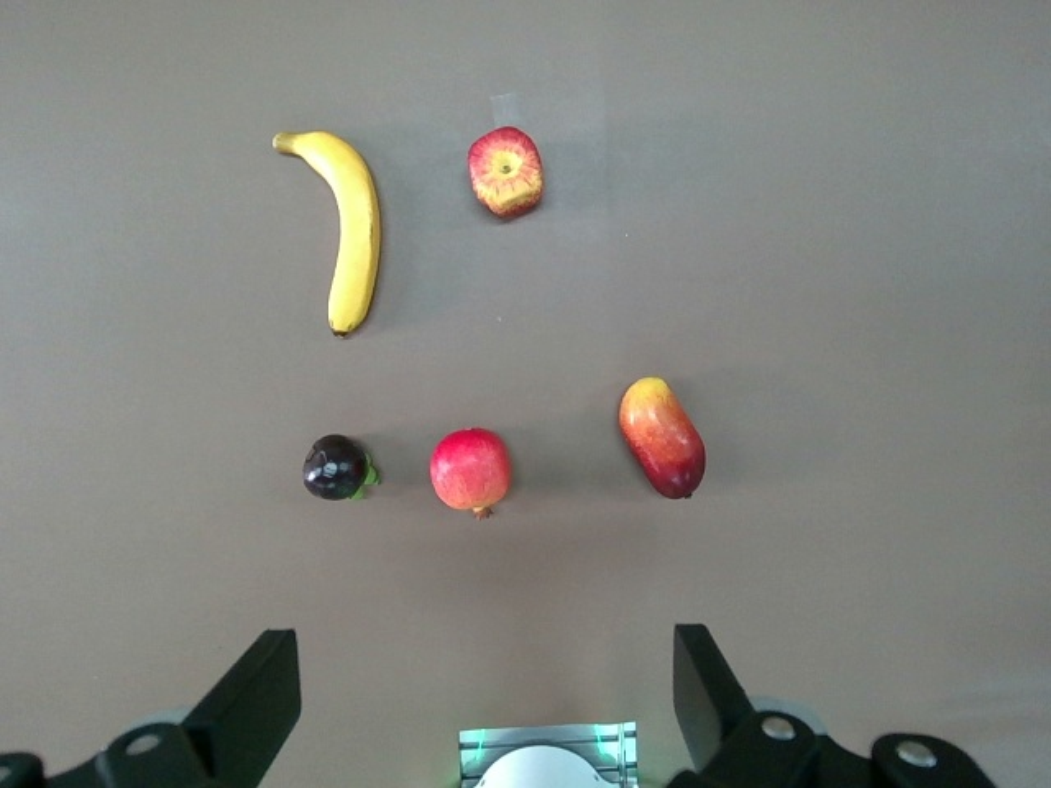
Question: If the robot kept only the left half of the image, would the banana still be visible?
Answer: Yes.

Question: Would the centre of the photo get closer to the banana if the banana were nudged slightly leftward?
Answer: No.

